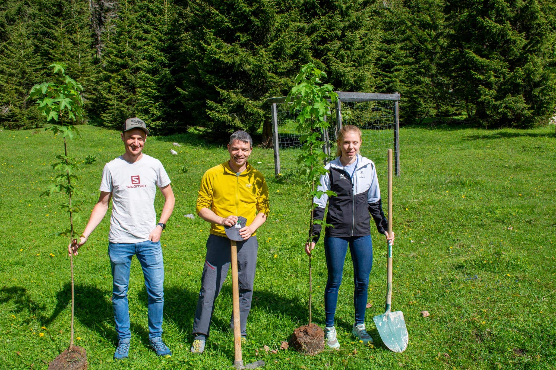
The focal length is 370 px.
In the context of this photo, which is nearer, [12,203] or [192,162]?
[12,203]

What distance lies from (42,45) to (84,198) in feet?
95.7

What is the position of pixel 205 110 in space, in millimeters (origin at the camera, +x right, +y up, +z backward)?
(-3468, 3552, -17516)

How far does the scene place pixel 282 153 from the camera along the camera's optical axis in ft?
49.5

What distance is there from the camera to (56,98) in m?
2.99

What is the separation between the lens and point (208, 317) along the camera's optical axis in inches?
136

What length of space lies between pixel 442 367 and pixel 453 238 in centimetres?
339

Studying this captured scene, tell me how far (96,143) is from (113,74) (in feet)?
27.9

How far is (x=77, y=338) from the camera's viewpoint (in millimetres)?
3689

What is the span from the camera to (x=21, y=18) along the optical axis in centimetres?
3547

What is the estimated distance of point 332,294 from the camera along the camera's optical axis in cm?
361

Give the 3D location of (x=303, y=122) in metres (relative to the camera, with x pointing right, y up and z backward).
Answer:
(0.23, 0.55, -3.26)

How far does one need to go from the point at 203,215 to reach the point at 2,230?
574 centimetres

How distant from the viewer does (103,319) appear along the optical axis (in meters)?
4.06

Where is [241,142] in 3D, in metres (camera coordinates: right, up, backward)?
(-0.32, 0.37, -3.20)

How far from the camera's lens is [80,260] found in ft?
18.1

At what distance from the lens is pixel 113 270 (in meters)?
3.25

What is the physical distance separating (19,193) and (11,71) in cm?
2081

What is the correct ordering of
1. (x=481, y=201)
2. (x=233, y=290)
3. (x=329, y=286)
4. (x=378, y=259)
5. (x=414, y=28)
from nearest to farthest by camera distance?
1. (x=233, y=290)
2. (x=329, y=286)
3. (x=378, y=259)
4. (x=481, y=201)
5. (x=414, y=28)

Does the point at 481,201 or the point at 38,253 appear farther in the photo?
the point at 481,201

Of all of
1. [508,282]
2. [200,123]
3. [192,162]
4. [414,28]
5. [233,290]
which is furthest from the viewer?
[414,28]

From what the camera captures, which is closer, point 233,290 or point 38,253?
point 233,290

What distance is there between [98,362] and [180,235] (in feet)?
11.2
